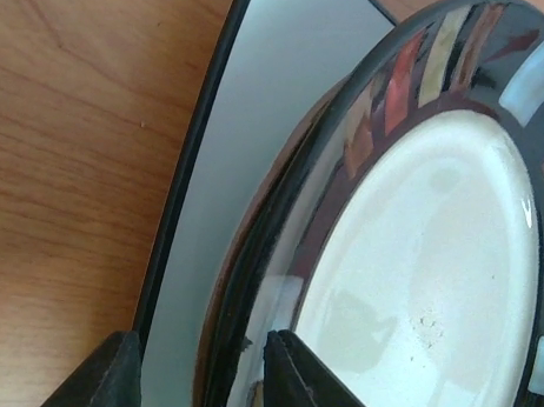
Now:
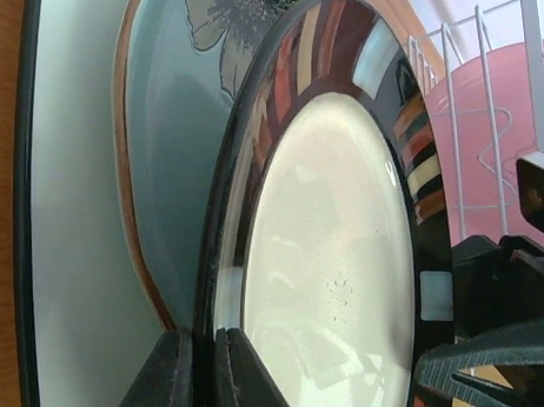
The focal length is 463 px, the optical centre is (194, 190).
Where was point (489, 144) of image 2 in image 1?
out of view
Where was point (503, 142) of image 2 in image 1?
out of view
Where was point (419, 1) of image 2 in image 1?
out of view
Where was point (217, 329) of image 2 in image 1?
on the gripper
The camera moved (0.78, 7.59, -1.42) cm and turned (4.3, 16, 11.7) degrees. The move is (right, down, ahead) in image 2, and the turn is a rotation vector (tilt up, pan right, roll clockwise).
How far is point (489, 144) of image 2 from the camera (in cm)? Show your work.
Same point in image 1: out of view, so can't triangulate
Estimated depth ≈ 36.7 cm
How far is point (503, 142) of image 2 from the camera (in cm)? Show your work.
Same point in image 1: out of view, so can't triangulate
Estimated depth ≈ 36.1 cm
